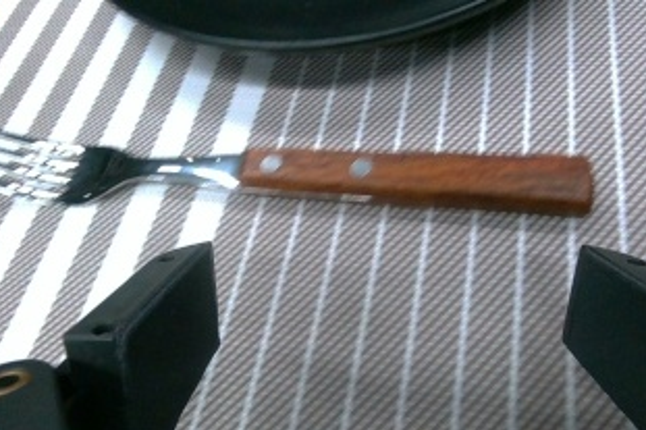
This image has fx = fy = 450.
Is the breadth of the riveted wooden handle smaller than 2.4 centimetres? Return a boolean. True
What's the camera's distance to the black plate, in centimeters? About 14.8 centimetres
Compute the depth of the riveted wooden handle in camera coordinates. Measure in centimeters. About 11.8 centimetres
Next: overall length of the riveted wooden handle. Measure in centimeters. About 9.7 centimetres
